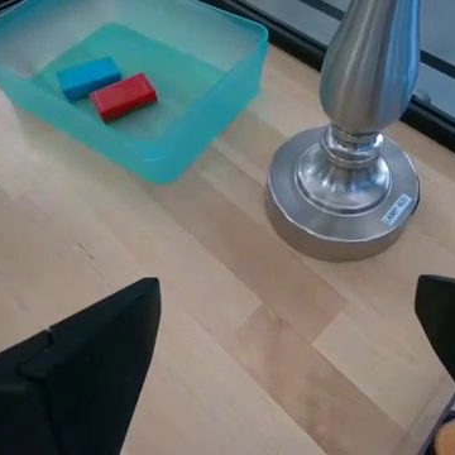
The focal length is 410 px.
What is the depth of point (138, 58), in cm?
48.3
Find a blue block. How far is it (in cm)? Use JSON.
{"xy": [92, 75], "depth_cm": 44.3}
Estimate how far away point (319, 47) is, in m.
0.46
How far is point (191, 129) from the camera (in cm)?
36.8
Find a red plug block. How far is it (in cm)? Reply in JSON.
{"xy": [125, 95], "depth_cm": 42.7}
